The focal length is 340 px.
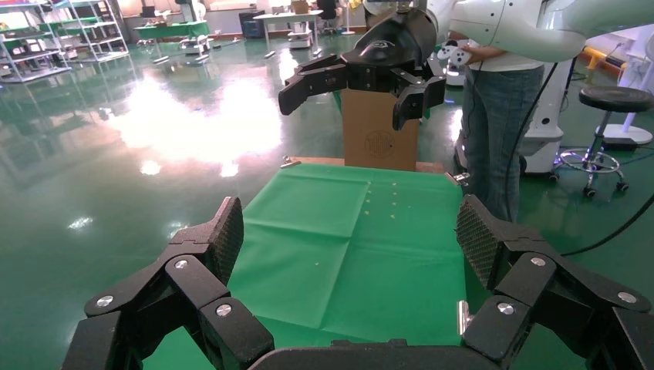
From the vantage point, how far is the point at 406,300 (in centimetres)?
67.2

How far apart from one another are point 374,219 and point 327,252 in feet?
0.573

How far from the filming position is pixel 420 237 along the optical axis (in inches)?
32.48

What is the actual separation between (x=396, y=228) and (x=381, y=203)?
0.357ft

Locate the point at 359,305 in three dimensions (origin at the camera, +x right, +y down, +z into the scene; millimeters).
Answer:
(63, 230, 660)

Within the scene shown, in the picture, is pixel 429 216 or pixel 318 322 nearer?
pixel 318 322

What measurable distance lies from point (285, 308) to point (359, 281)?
16.5 cm

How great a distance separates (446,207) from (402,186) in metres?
0.147

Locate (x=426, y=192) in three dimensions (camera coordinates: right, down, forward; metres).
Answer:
(0.293, 0.010, 0.993)

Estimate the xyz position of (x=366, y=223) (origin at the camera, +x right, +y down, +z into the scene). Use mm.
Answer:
(101, 89, 875)

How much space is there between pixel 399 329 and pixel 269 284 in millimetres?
276

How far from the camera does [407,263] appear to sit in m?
0.754

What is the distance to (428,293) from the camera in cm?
68.6

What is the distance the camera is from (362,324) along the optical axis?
2.053ft

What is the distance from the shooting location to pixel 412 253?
781mm

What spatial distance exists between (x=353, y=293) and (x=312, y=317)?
0.100 meters

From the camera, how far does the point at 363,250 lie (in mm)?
788

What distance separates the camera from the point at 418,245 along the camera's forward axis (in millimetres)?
804

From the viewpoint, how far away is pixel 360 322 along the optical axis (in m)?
0.630
